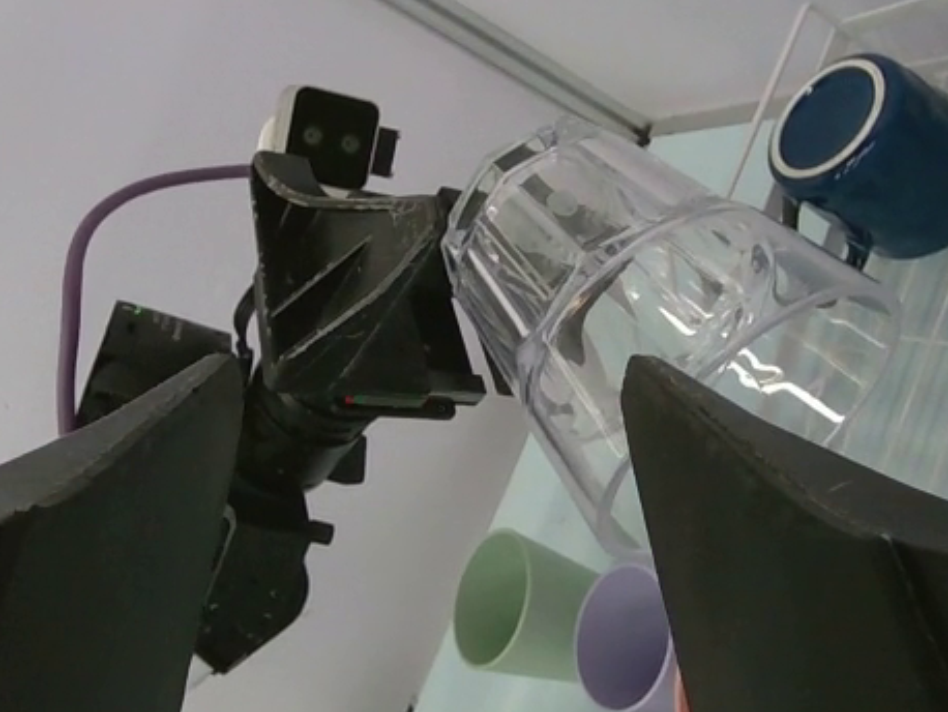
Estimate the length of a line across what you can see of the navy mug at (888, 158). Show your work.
Physical size: about 8.3 cm
Edges: (843, 230), (934, 87)
Size in pixels = sqrt((934 - 843)^2 + (230 - 87)^2) = 169 px
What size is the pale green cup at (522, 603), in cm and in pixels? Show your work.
Physical size: about 7.7 cm
Edges: (509, 672), (534, 542)
Size in pixels = sqrt((534 - 509)^2 + (672 - 542)^2) = 132 px
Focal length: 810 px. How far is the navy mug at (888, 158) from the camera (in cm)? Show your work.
Depth = focal length * physical size / size in pixels = 810 * 8.3 / 169 = 39.8 cm
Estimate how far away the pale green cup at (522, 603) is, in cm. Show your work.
Depth = focal length * physical size / size in pixels = 810 * 7.7 / 132 = 47.2 cm
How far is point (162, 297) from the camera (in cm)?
72.8
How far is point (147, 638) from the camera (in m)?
0.10
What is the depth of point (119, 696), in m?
0.09
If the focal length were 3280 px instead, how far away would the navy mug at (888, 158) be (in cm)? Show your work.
Depth = focal length * physical size / size in pixels = 3280 * 8.3 / 169 = 161.1 cm
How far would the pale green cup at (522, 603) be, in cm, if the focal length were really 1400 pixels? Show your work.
Depth = focal length * physical size / size in pixels = 1400 * 7.7 / 132 = 81.7 cm
